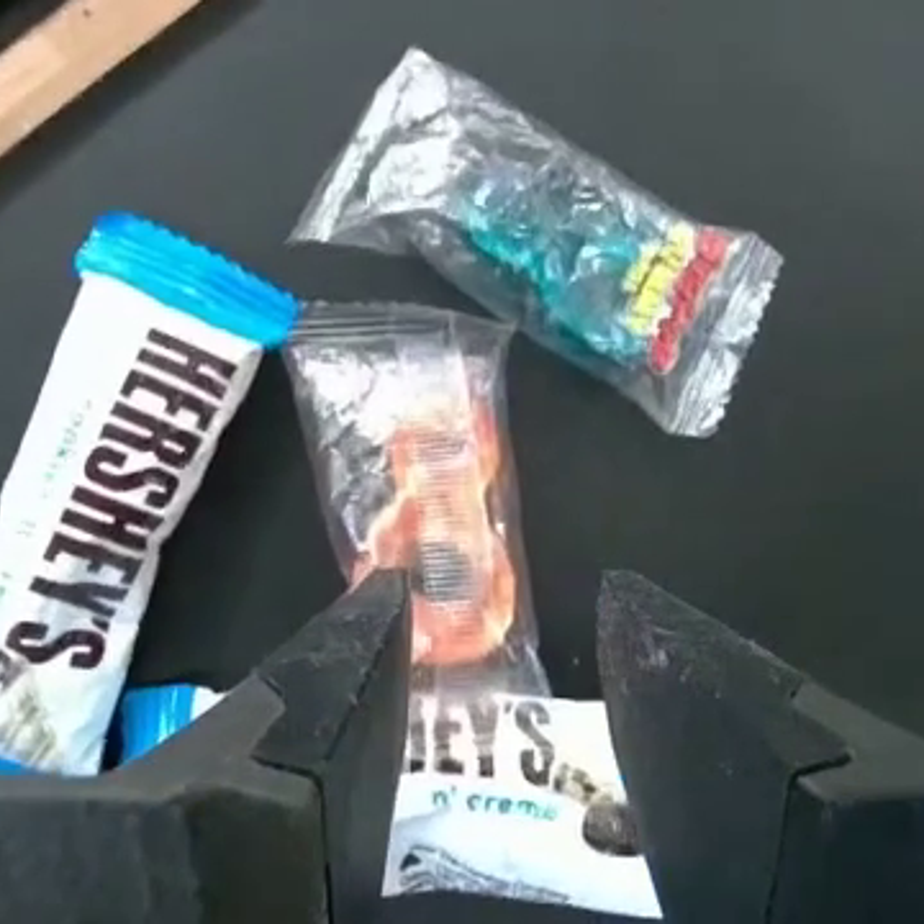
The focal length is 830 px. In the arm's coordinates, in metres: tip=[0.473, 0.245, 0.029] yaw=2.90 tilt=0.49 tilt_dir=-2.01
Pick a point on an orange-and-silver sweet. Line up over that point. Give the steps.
Orange-and-silver sweet: pixel (429, 501)
Where the gripper would land: (485, 607)
Offset right in the picture ≈ -0.009 m
Offset up in the picture ≈ 0.016 m
Picture right, in the arm's axes = (cos(yaw), sin(yaw)) = (cos(2.90), sin(2.90)) = (-0.971, 0.239)
Picture up, in the arm's axes = (-sin(yaw), cos(yaw)) = (-0.239, -0.971)
Move = offset right · picture right + offset up · picture up = -0.009 · (-0.971, 0.239) + 0.016 · (-0.239, -0.971) = (0.005, -0.018) m
Target = tip + move = (0.473, 0.245) + (0.005, -0.018) = (0.478, 0.227) m
Distance to move = √(0.005² + (-0.018)²) = 0.019 m
Lined up to begin with (within 0.02 m)? 0.019 < 0.02, so yes
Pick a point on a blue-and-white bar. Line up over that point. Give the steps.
Blue-and-white bar: pixel (98, 565)
Where the gripper would land: (485, 607)
Offset right in the picture ≈ -0.058 m
Offset up in the picture ≈ 0.006 m
Picture right, in the arm's axes = (cos(yaw), sin(yaw)) = (cos(2.90), sin(2.90)) = (-0.971, 0.239)
Picture up, in the arm's axes = (-sin(yaw), cos(yaw)) = (-0.239, -0.971)
Move = offset right · picture right + offset up · picture up = -0.058 · (-0.971, 0.239) + 0.006 · (-0.239, -0.971) = (0.055, -0.020) m
Target = tip + move = (0.473, 0.245) + (0.055, -0.020) = (0.528, 0.225) m
Distance to move = √(0.055² + (-0.020)²) = 0.059 m
Lined up to begin with (within 0.02 m)? 0.059 ≥ 0.02, so no
